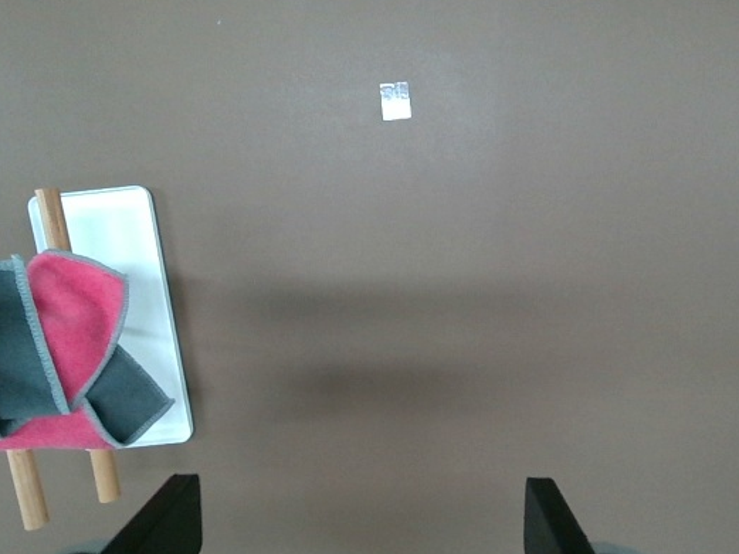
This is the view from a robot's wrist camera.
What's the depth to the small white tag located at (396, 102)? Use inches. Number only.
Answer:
19
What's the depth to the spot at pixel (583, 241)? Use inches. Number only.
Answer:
19
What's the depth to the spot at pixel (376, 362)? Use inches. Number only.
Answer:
20
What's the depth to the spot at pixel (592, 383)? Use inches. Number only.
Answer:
20
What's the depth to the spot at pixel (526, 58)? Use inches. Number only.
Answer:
18
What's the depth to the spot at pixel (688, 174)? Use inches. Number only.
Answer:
19
